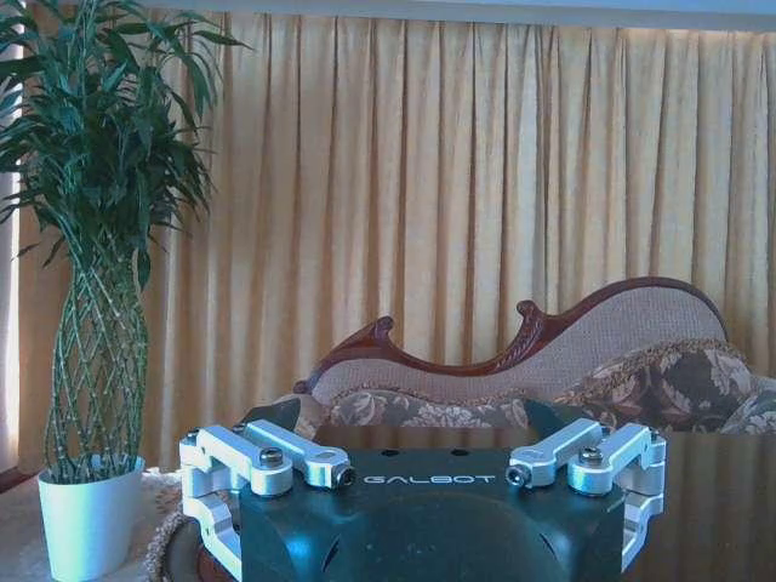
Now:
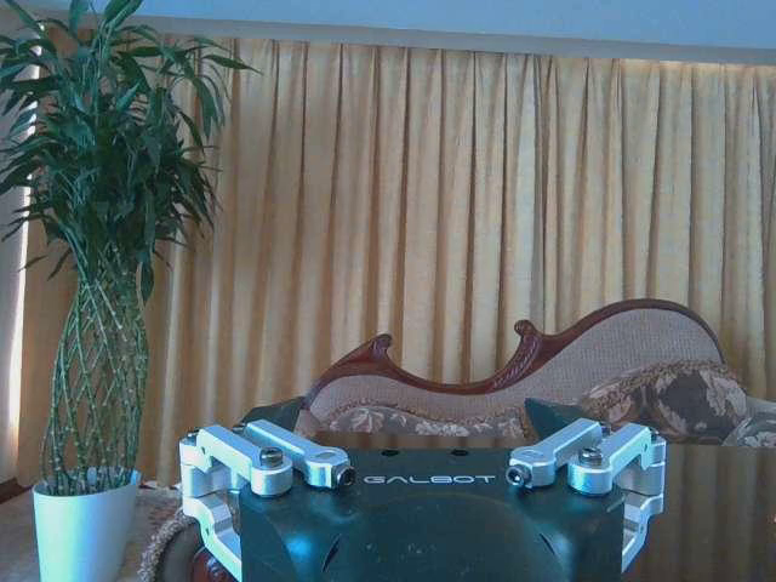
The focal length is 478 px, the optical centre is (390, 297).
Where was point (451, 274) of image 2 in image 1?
[452, 254]
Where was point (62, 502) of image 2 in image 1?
[67, 490]
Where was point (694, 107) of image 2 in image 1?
[700, 78]
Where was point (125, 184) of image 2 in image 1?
[117, 169]
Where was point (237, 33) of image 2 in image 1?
[226, 8]
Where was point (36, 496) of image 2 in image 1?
[42, 484]
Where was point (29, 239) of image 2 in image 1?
[21, 227]
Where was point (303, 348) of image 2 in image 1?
[304, 331]
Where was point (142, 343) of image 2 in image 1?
[141, 330]
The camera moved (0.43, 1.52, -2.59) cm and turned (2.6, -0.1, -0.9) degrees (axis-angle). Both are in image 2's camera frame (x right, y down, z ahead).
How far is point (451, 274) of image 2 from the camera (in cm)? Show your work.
Same point in image 1: (452, 254)
Lens distortion: small
Corrected for the turn = (452, 254) rotated by (-2.6, 0.1, 0.9) degrees = (453, 277)
Shift in y = 277 - 274 = 3 px, too small to triangulate
Depth by eye ~ 238.7 cm
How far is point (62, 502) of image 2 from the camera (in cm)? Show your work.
Same point in image 1: (67, 490)
Lens distortion: small
Corrected for the turn = (67, 490) rotated by (-2.6, 0.1, 0.9) degrees = (59, 510)
Shift in y = 510 - 502 = 8 px, too small to triangulate
Depth by eye ~ 152.9 cm
